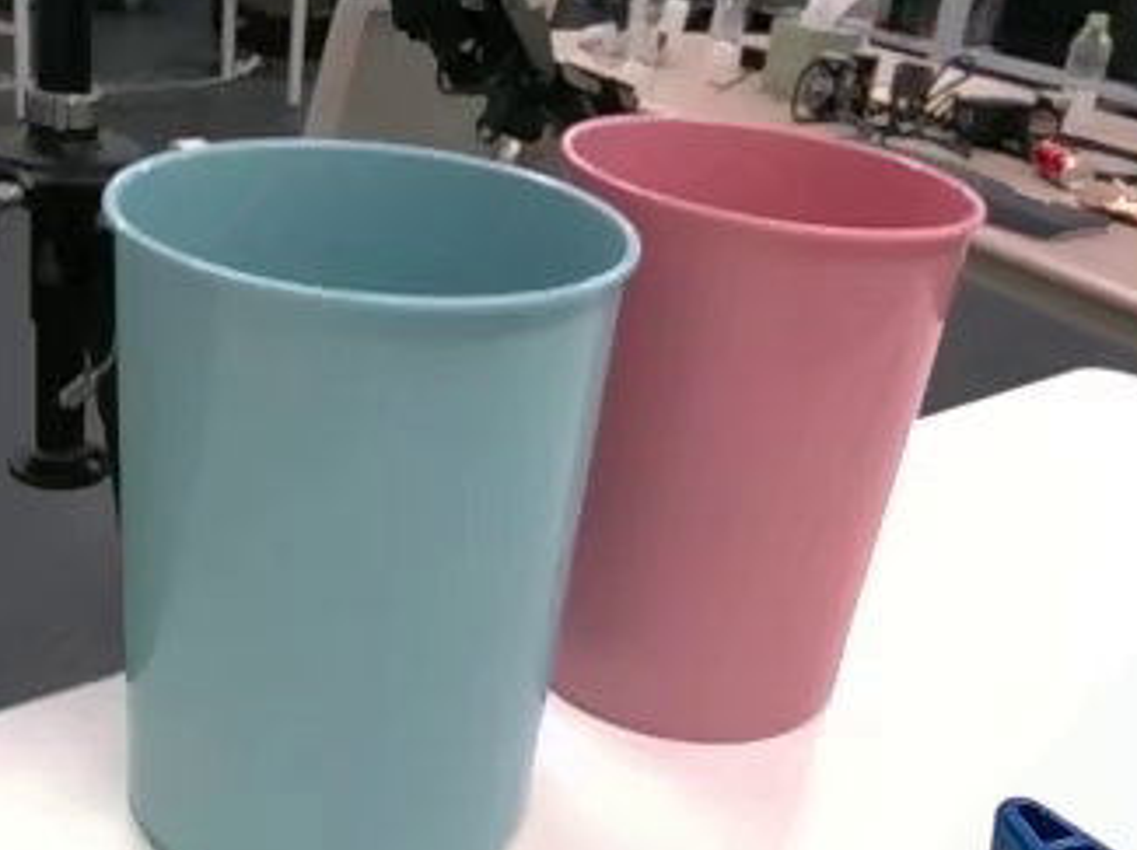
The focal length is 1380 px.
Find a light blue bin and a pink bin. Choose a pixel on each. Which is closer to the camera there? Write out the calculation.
Light blue bin: at (358, 452), depth ≈ 37.4 cm
Pink bin: at (771, 355), depth ≈ 48.4 cm
Depths: 37.4 < 48.4
Closer to the camera: light blue bin
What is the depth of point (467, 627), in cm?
41.5
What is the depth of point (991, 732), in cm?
59.7
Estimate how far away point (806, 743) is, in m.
0.579
